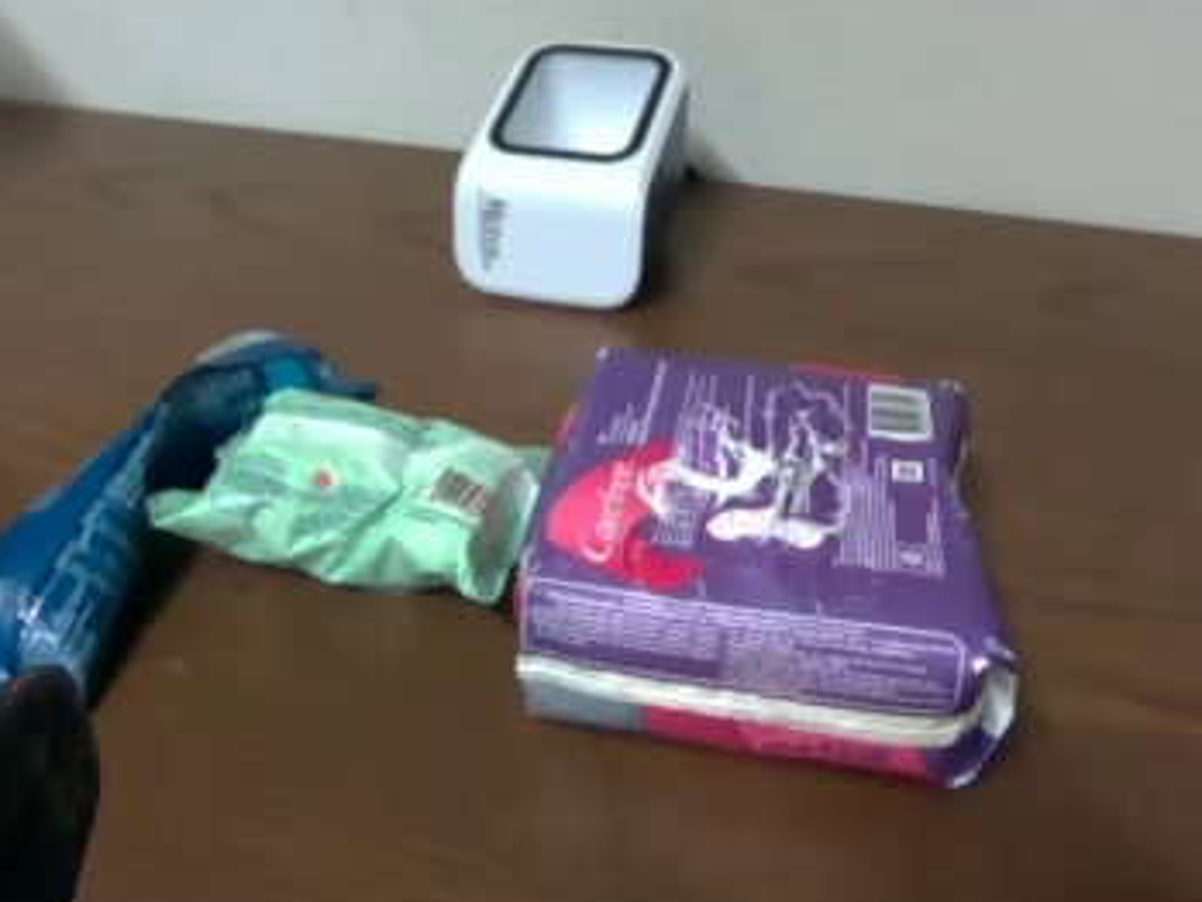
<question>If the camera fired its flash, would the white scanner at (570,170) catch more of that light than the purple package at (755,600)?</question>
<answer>no</answer>
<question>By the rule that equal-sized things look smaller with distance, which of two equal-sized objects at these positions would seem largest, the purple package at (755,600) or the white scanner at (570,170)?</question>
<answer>the purple package</answer>
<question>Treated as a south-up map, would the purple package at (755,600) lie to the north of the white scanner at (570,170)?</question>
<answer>yes</answer>
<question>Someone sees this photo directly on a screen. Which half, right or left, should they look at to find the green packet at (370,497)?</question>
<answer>left</answer>
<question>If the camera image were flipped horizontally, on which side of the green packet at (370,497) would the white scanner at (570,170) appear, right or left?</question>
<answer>left</answer>
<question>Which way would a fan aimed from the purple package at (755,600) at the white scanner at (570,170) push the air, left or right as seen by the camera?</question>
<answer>left</answer>
